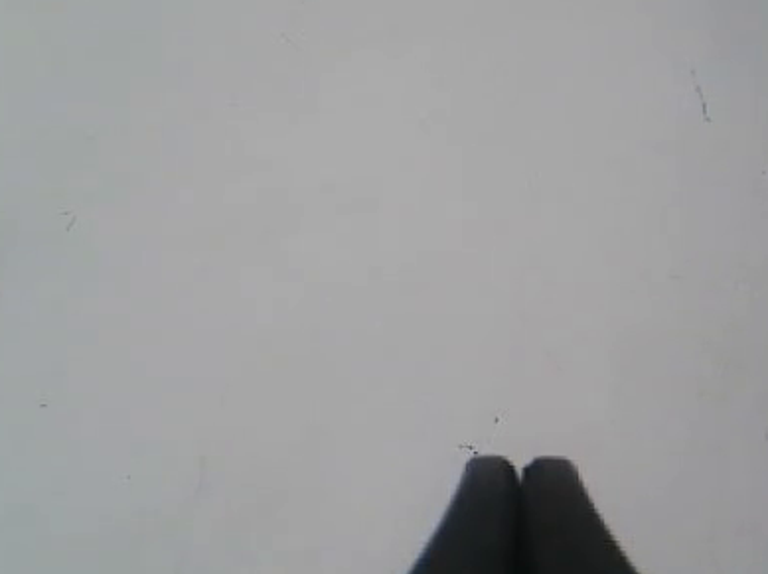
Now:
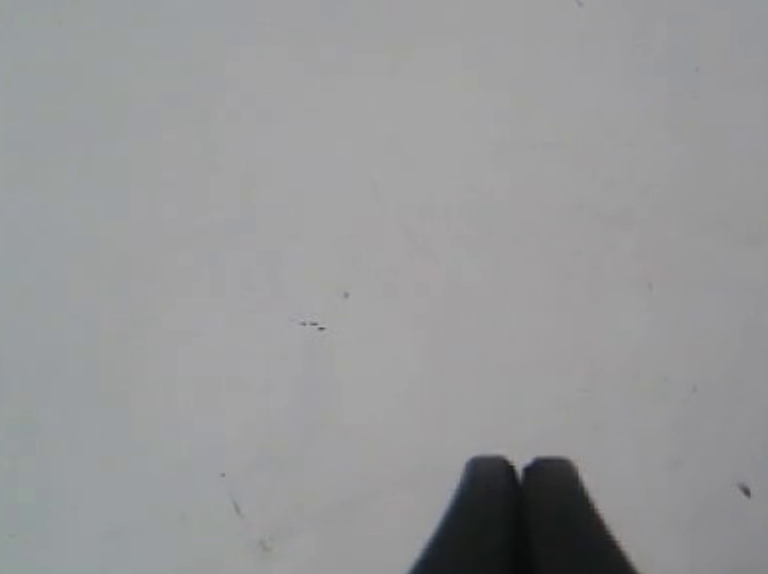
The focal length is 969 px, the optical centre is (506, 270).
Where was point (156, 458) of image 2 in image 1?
[344, 566]
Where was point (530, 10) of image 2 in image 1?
[661, 121]
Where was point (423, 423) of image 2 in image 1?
hidden
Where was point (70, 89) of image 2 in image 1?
[249, 179]
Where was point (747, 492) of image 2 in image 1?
out of view
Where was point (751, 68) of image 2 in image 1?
out of view
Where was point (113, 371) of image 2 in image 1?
[303, 477]
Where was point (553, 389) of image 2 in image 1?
[679, 535]
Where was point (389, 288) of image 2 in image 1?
[535, 416]
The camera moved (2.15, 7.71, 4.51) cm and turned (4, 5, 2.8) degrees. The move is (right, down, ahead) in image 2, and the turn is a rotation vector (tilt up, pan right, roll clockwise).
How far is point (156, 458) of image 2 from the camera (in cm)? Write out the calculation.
Same point in image 1: (344, 566)
Lens distortion: small
With the camera's turn undone = (344, 566) rotated by (-4, -5, -2.8) degrees = (267, 658)
Disparity in y = 658 - 458 = 200 px
Pixels from centre = 658 - 270 = 388 px
Depth = (focal length × move down - pixels from centre × move ahead) / disparity = (969 × 7.71 - 388 × 4.51) / 200 = (7470.99 - 1749.88) / 200 = 5721.11 / 200 = 28.6 cm
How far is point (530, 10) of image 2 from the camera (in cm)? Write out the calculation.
Same point in image 1: (661, 121)
Lens distortion: small
With the camera's turn undone = (661, 121) rotated by (-4, -5, -2.8) degrees = (569, 186)
Disparity in y = 186 - 10 = 176 px
Pixels from centre = 186 - 270 = -84 px
Depth = (focal length × move down - pixels from centre × move ahead) / disparity = (969 × 7.71 - (-84) × 4.51) / 176 = (7470.99 - (-378.84)) / 176 = 7849.83 / 176 = 44.6 cm
